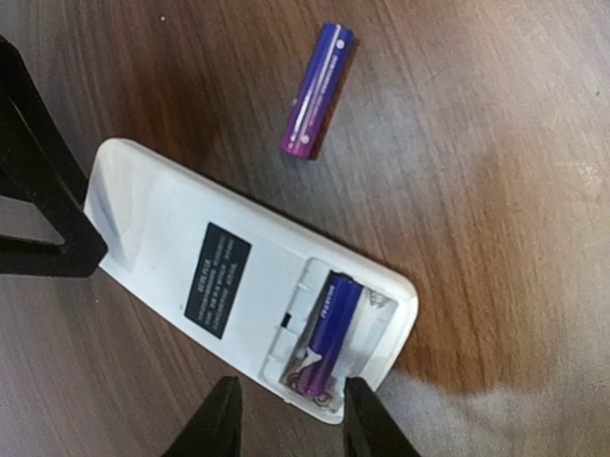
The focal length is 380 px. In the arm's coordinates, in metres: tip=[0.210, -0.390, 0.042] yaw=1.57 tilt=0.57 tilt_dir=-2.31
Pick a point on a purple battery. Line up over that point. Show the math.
Purple battery: at (322, 75)
Spot straight below the gripper: (317, 365)
Error right in the image ≈ -0.002 m
Error up in the image ≈ 0.088 m
Image right, in the arm's axes = (cos(yaw), sin(yaw)) = (cos(1.57), sin(1.57)) = (0.001, 1.000)
Image up, in the arm's axes = (-sin(yaw), cos(yaw)) = (-1.000, 0.001)
Move = error right × image right + error up × image up = -0.002 × (0.001, 1.000) + 0.088 × (-1.000, 0.001) = (-0.088, -0.002) m
New position = tip + move = (0.210, -0.390) + (-0.088, -0.002) = (0.122, -0.392) m
Length of the move = √((-0.088)² + (-0.002)²) = 0.088 m
Lined up before moving (within 0.02 m)? 0.088 ≥ 0.02, so no
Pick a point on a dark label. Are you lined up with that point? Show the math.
Dark label: at (224, 254)
Spot straight below the gripper: (317, 365)
Error right in the image ≈ -0.030 m
Error up in the image ≈ 0.033 m
Image right, in the arm's axes = (cos(yaw), sin(yaw)) = (cos(1.57), sin(1.57)) = (0.001, 1.000)
Image up, in the arm's axes = (-sin(yaw), cos(yaw)) = (-1.000, 0.001)
Move = error right × image right + error up × image up = -0.030 × (0.001, 1.000) + 0.033 × (-1.000, 0.001) = (-0.033, -0.030) m
New position = tip + move = (0.210, -0.390) + (-0.033, -0.030) = (0.177, -0.420) m
Length of the move = √((-0.033)² + (-0.030)²) = 0.045 m
Lined up (within 0.02 m)? 0.045 ≥ 0.02, so no
